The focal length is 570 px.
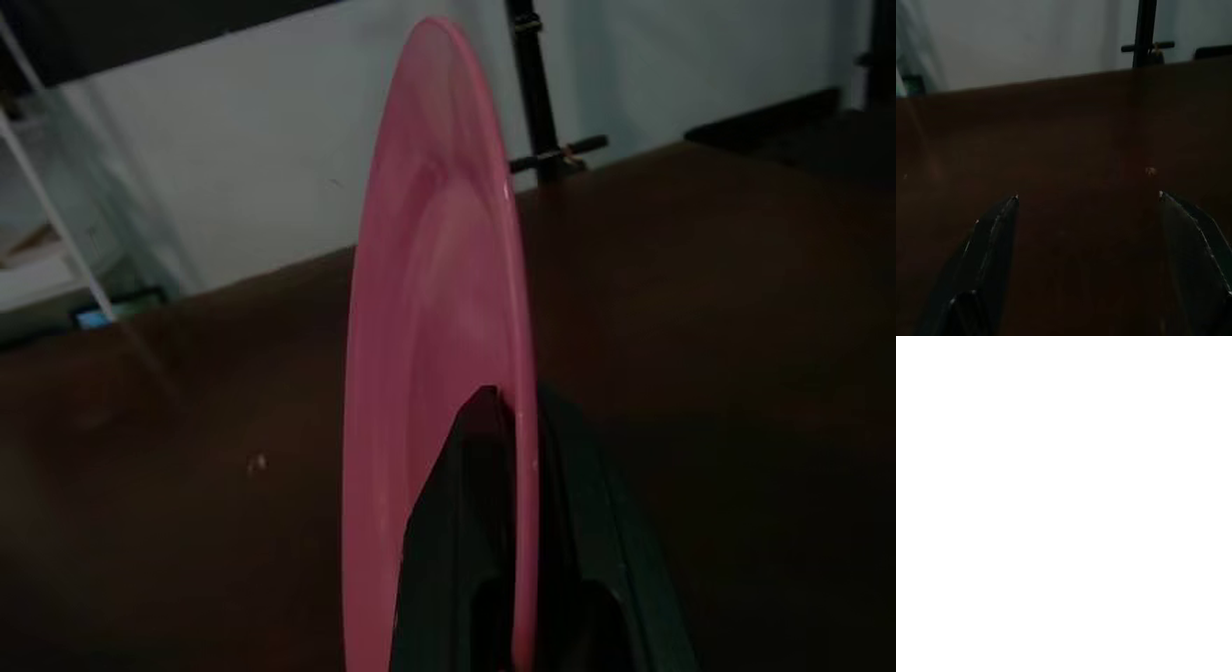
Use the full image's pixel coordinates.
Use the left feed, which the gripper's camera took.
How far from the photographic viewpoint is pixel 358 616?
18.9 centimetres

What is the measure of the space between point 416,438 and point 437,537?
12.1 centimetres

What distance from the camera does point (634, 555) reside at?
0.220ft

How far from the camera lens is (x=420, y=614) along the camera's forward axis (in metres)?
0.063

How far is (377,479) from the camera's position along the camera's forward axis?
0.206 m

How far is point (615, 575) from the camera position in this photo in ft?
0.212

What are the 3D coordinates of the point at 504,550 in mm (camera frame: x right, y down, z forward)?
(7, 27, 68)

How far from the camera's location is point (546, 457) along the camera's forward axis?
0.080 metres

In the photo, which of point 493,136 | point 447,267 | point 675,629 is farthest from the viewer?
point 447,267

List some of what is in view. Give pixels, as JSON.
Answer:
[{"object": "plate", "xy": [435, 351]}]

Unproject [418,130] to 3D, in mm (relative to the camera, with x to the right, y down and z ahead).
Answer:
(-9, -58, 167)

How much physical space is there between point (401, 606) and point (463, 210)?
0.109 m

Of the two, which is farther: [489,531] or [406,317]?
[406,317]

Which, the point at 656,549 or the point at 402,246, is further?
the point at 402,246

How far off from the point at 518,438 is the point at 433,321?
0.353 feet

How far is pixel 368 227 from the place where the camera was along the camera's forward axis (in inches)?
8.36

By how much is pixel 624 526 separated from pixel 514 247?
0.038 m

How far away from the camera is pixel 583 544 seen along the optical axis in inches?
2.67
